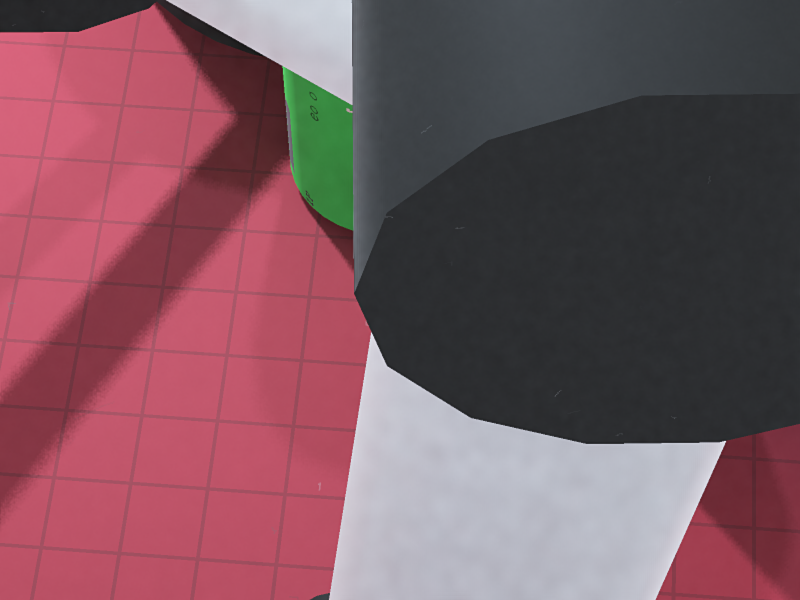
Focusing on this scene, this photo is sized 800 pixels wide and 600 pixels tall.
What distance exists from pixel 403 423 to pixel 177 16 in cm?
59.8

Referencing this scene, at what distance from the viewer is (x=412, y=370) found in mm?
328

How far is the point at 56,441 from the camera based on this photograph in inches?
34.26

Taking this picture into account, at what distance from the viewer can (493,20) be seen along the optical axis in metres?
0.289

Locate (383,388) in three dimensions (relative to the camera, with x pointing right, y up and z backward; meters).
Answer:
(-0.003, -0.016, -0.409)

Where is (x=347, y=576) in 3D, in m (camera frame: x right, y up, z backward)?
(-0.011, -0.058, -0.480)

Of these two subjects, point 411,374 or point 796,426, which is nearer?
point 411,374

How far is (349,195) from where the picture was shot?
89.3 cm

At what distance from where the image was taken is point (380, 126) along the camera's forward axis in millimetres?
304

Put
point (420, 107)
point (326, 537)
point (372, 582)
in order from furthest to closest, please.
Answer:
1. point (326, 537)
2. point (372, 582)
3. point (420, 107)

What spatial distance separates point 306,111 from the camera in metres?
0.864

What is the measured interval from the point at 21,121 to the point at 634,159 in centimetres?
69.4

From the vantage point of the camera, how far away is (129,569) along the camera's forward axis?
2.762 ft

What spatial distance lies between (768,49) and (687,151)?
0.053 ft

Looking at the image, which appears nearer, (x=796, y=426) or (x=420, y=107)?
(x=420, y=107)

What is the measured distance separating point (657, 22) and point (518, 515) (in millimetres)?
142

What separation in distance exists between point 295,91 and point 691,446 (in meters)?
0.491

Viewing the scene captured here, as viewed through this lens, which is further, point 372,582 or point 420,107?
point 372,582

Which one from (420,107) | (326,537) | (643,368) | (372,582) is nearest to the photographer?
(420,107)

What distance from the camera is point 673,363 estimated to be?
1.073ft

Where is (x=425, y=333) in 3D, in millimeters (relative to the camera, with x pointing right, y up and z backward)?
(4, -5, -319)

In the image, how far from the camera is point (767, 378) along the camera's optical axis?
13.04 inches

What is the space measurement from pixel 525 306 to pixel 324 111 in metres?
0.547
